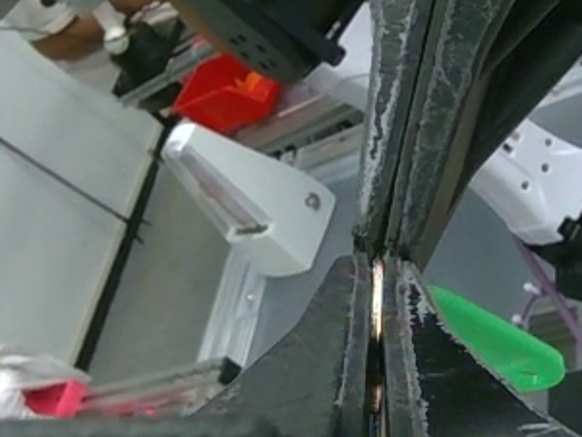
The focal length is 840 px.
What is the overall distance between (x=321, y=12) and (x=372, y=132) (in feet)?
1.190

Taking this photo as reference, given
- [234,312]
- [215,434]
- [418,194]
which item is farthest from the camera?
[234,312]

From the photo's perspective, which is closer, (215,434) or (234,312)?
(215,434)

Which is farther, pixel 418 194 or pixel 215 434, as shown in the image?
pixel 418 194

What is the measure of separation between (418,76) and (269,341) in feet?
2.660

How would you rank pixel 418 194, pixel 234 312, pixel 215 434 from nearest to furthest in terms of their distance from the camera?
pixel 215 434
pixel 418 194
pixel 234 312

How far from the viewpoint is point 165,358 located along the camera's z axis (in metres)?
2.585

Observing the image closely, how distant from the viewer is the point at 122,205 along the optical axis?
3188mm

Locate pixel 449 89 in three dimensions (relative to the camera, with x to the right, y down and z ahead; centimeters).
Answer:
(2.7, -2.2, 13.9)

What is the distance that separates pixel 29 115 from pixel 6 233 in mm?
444

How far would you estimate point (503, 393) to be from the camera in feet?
0.277

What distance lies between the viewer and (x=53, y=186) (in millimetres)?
2990

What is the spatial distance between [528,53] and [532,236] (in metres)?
0.401

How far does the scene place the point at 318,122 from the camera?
1.242 m

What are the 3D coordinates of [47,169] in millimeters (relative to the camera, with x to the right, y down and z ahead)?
(-827, -174, 2991)

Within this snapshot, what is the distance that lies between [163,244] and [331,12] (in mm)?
2587

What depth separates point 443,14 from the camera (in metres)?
0.138

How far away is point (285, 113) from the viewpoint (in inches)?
51.53

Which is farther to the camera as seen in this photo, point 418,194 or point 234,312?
point 234,312

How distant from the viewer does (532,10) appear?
0.503ft

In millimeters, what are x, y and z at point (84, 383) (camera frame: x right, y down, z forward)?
(-255, 205, 1099)

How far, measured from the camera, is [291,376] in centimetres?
9.1
